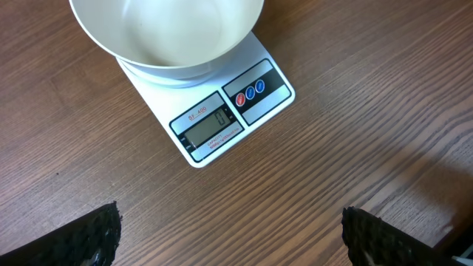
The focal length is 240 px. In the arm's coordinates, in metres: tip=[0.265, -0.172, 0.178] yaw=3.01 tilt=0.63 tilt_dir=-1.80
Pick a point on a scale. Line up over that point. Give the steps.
Scale: at (211, 113)
Spot straight below the gripper: (225, 190)
Offset right in the image ≈ -0.018 m
Offset up in the image ≈ 0.085 m
Image right, in the arm's axes = (cos(yaw), sin(yaw)) = (cos(3.01), sin(3.01)) = (-0.991, 0.131)
Image up, in the arm's axes = (-sin(yaw), cos(yaw)) = (-0.131, -0.991)
Move = offset right × image right + offset up × image up = -0.018 × (-0.991, 0.131) + 0.085 × (-0.131, -0.991) = (0.007, -0.087) m
Goal = tip + move = (0.265, -0.172) + (0.007, -0.087) = (0.272, -0.259) m
Distance to move = √(0.007² + (-0.087)²) = 0.087 m
Lined up already (within 0.02 m)? 0.087 ≥ 0.02, so no
